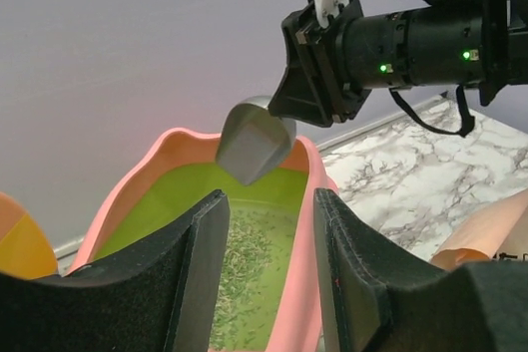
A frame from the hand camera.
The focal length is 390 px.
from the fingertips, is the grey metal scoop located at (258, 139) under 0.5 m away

yes

